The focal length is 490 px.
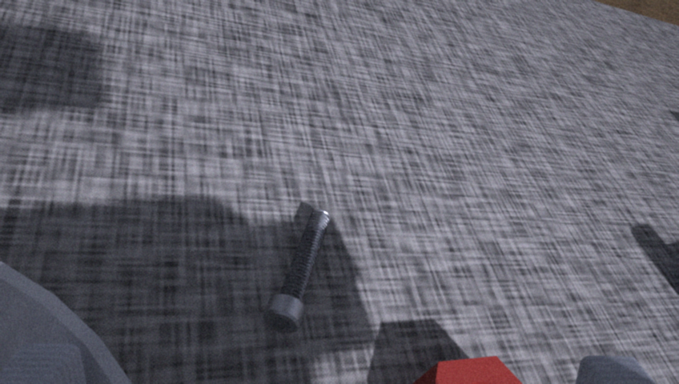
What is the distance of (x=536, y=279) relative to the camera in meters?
0.218

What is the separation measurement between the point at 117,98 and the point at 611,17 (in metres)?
0.514

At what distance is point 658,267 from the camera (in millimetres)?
255

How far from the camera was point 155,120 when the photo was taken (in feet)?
0.659

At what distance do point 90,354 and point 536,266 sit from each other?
186 mm

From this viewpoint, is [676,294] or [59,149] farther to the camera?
[676,294]

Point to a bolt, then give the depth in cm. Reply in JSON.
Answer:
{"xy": [288, 301], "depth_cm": 15.4}

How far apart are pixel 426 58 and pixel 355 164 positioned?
127 millimetres

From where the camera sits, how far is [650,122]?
37.4 centimetres

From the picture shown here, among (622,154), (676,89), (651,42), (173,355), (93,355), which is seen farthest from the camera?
(651,42)

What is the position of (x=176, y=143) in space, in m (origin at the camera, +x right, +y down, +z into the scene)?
(-0.065, -0.019, 0.197)

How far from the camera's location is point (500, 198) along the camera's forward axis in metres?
0.247

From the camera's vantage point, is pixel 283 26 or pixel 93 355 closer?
pixel 93 355

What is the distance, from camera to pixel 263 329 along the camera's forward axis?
15.8 centimetres

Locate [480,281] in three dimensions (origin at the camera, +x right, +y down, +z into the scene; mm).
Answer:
(59, 37, 205)

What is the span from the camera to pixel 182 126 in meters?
0.204

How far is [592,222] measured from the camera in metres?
0.261

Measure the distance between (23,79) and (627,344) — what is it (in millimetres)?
269
